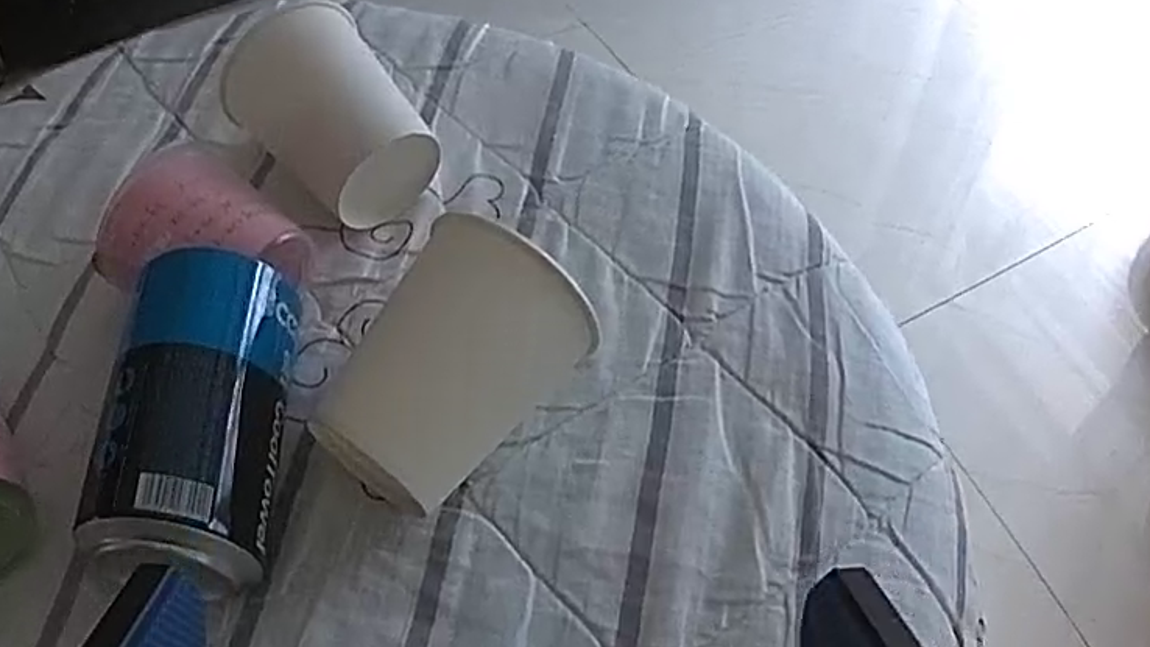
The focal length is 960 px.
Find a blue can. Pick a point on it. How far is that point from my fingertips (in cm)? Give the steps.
Where the fingertips would meet: at (505, 600), depth ≈ 12.9 cm
Blue can: at (200, 395), depth ≈ 30.5 cm
Ahead = object depth − fingertip depth = 30.5 − 12.9 = 17.6 cm
Right of the fingertips ≈ -9.9 cm
Down from the fingertips ≈ -1.7 cm
Straight-line distance = √(ahead² + right² + down²) = √(17.6² + (-9.9)² + (-1.7)²) = 20.3 cm
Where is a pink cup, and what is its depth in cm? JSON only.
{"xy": [183, 198], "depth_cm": 35.6}
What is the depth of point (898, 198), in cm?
143.0
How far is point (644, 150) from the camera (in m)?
0.444
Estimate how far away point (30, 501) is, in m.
0.312
